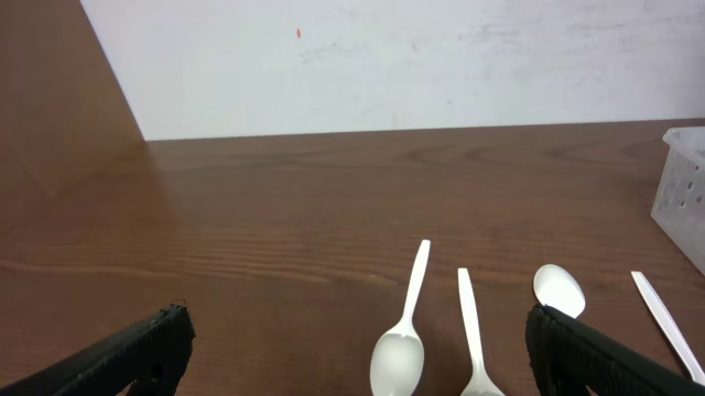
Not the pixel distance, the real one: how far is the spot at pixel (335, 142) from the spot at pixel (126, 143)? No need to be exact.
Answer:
about 0.40 m
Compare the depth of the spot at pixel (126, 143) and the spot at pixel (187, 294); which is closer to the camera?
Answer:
the spot at pixel (187, 294)
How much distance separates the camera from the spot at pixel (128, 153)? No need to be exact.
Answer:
about 0.67 m
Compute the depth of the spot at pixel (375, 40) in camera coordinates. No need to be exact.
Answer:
about 0.54 m
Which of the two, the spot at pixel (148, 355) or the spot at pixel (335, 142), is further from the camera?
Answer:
the spot at pixel (335, 142)
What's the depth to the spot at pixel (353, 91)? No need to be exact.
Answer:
about 0.59 m
